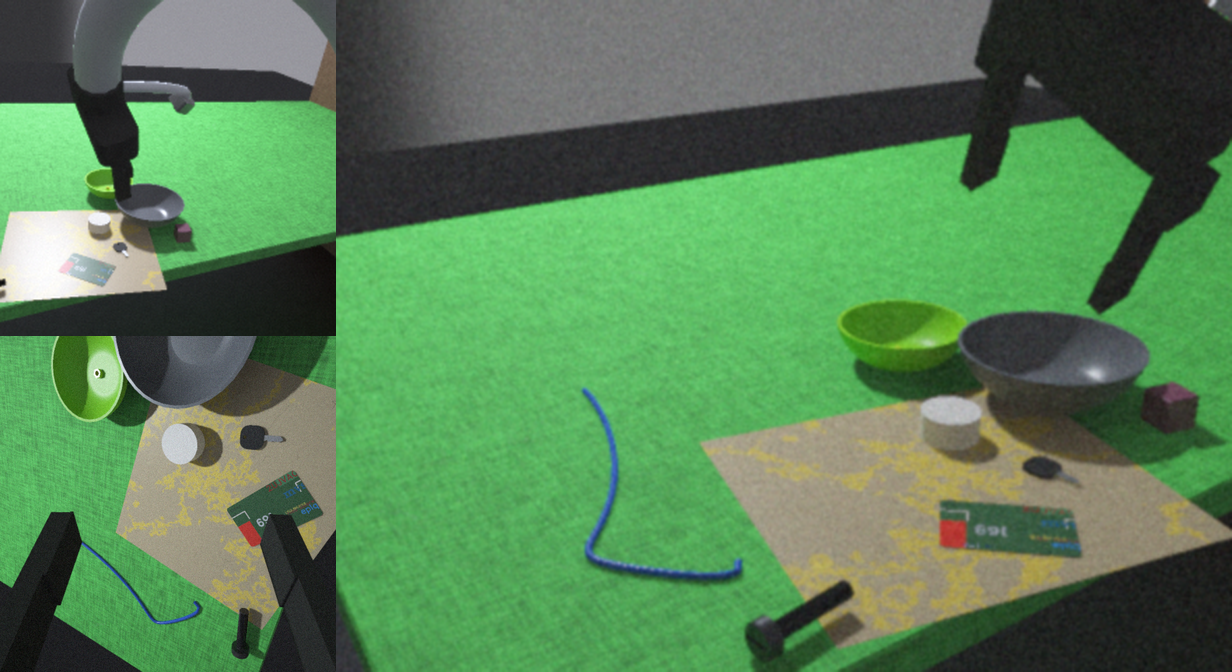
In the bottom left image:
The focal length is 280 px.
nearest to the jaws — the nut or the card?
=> the card
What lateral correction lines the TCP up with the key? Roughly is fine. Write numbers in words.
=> right: three inches
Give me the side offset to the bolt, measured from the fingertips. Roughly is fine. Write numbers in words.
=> right: three inches
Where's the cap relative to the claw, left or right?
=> right
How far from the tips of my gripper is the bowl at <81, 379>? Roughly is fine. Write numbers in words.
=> twelve inches
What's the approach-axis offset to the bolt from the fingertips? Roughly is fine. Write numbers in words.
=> two inches
